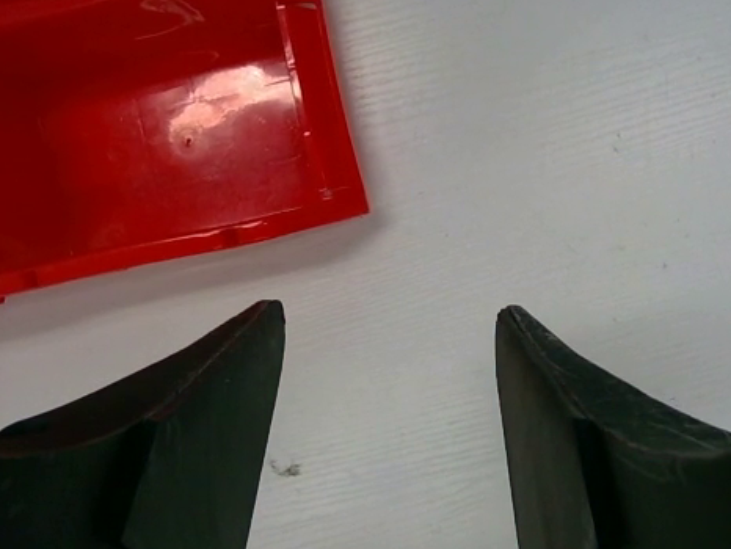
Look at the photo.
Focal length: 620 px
Looking through the camera, the spot at (179, 184) is about 33.3 cm away.
The z-distance from the camera to the spot at (424, 76) is 31.9 cm.
The distance between the lens and the spot at (247, 178) is 32.9 cm.
The depth at the spot at (181, 184) is 33.3 cm.
